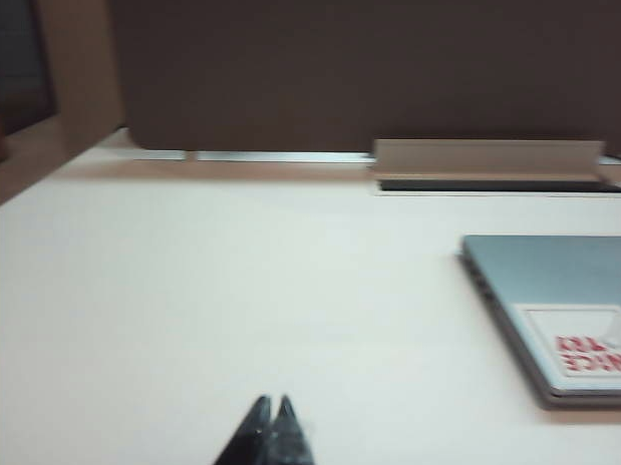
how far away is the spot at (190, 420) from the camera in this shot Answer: 30.4 cm
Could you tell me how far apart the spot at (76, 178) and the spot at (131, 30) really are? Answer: 24.5 cm
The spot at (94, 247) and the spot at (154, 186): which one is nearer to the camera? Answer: The spot at (94, 247)
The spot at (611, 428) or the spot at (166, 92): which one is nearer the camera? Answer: The spot at (611, 428)
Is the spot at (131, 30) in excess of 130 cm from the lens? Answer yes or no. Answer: No
